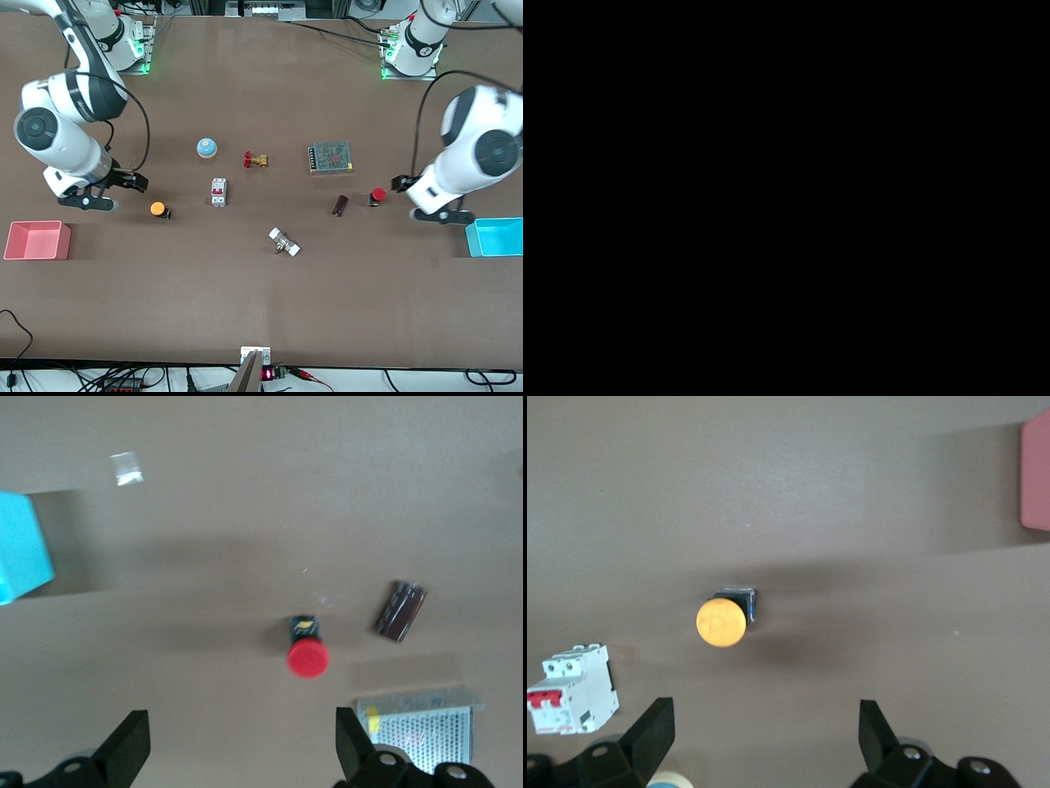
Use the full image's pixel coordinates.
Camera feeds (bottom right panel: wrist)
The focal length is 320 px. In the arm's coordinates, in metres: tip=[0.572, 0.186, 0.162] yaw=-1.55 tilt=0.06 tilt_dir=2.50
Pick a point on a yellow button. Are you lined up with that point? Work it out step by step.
Yellow button: at (720, 622)
Where the gripper would land: (783, 625)
Offset right in the picture ≈ -0.046 m
Offset up in the picture ≈ 0.023 m
Picture right, in the arm's axes = (cos(yaw), sin(yaw)) = (cos(-1.55), sin(-1.55)) = (0.021, -1.000)
Picture up, in the arm's axes = (-sin(yaw), cos(yaw)) = (1.000, 0.021)
Move = offset right * picture right + offset up * picture up = -0.046 * (0.021, -1.000) + 0.023 * (1.000, 0.021) = (0.022, 0.046) m
Target = tip + move = (0.572, 0.186) + (0.022, 0.046) = (0.594, 0.232) m
Length of the move = sqrt(0.022^2 + 0.046^2) = 0.051 m
Lined up (within 0.02 m)? 0.051 >= 0.02, so no
